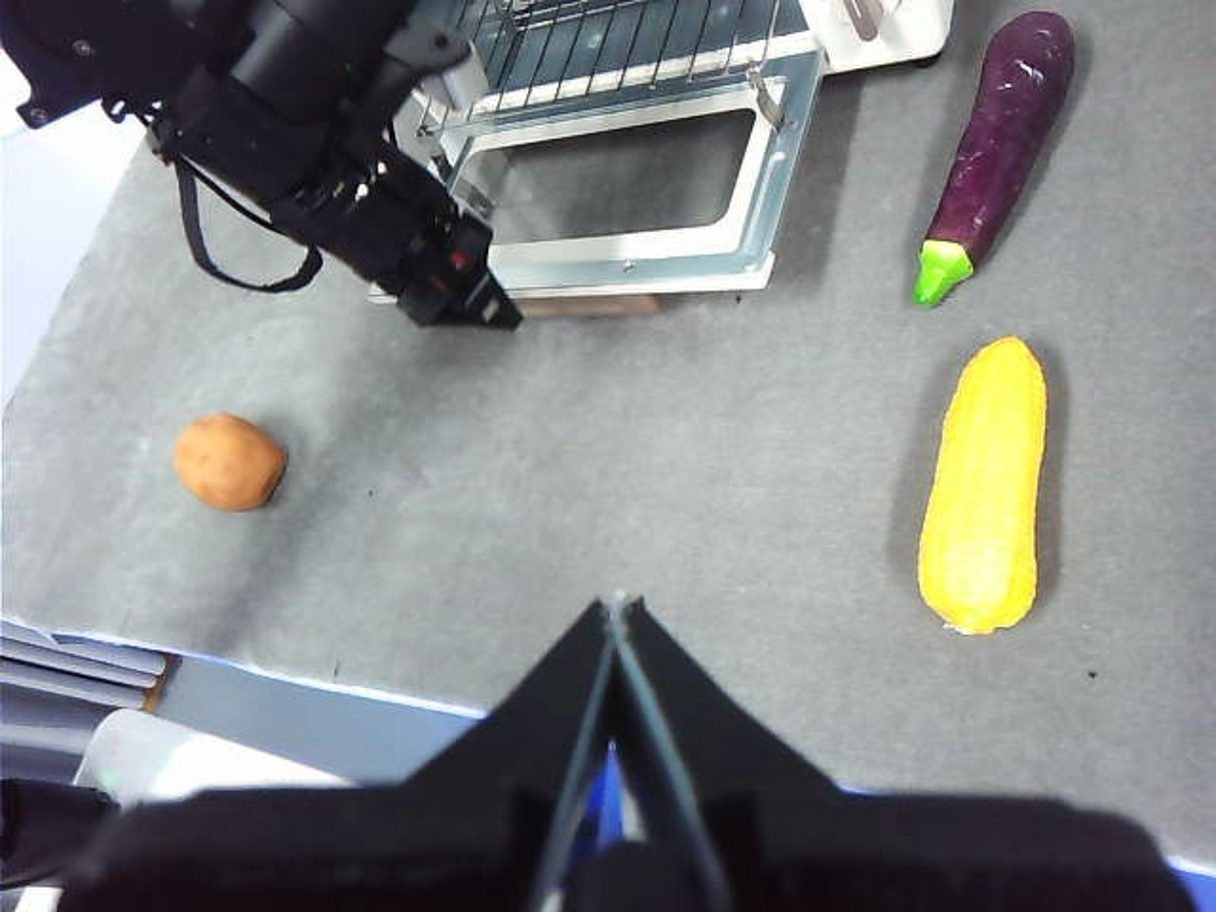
Operator: Camera-to-eggplant range? Roughly is fine.
Robot: roughly 430 millimeters
Operator: How long would the corn be if I held it up to a ruler? Roughly is fine.
Robot: roughly 130 millimeters
Operator: Could you work out the distance between the corn seen at <977, 536> and the eggplant seen at <1028, 57>? Roughly is fine.
Robot: roughly 253 millimeters
Operator: Tell me the distance from the viewpoint to the corn. Roughly is fine.
Robot: roughly 349 millimeters
